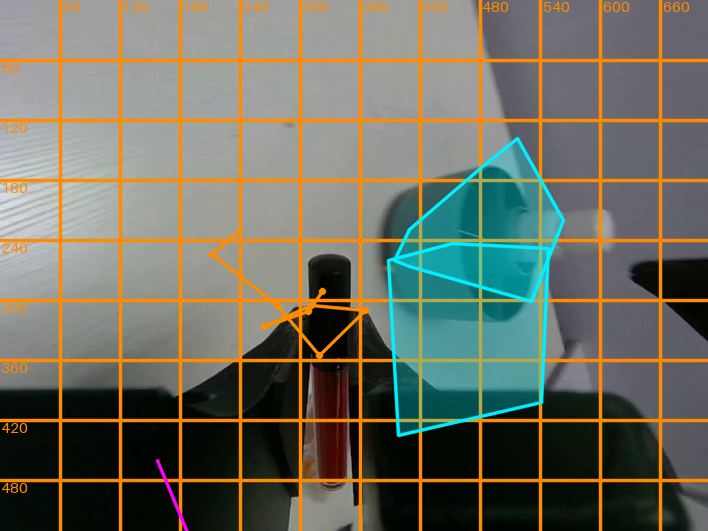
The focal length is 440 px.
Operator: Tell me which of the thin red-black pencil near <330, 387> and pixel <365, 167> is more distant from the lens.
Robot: I'd go with pixel <365, 167>.
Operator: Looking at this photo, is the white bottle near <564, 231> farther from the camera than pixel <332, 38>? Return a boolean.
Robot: False
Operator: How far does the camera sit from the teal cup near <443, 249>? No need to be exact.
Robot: 373 mm.
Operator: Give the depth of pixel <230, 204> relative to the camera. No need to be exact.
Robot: Pixel <230, 204> sits about 326 mm away.
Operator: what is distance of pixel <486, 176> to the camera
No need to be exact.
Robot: 427 mm.
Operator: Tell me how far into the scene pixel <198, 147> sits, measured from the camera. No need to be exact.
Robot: 312 mm from the camera.
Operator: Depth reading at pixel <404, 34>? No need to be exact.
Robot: 480 mm from the camera.
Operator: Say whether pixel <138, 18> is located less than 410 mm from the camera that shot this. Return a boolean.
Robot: True
